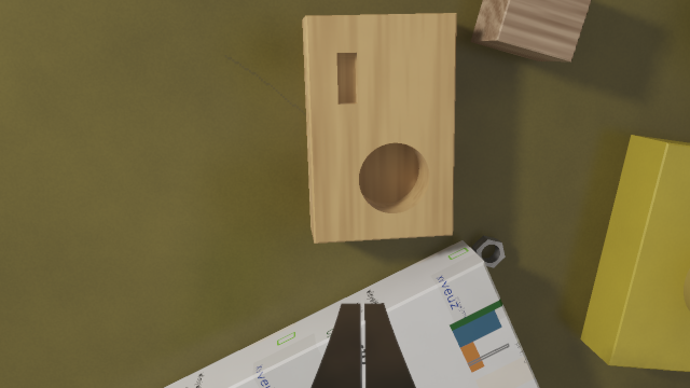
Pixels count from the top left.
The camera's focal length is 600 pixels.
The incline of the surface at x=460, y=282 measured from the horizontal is 1 deg.
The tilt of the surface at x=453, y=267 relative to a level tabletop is 90 deg.
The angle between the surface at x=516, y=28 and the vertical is 90 deg.
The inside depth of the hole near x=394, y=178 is 0.014 meters.
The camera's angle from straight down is 15 deg.
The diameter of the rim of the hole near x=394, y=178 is 0.023 meters.
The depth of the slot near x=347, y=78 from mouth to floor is 0.004 meters.
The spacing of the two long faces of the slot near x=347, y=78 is 0.006 meters.
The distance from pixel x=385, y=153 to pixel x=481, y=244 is 0.048 meters.
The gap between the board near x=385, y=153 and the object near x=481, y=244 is 0.017 meters.
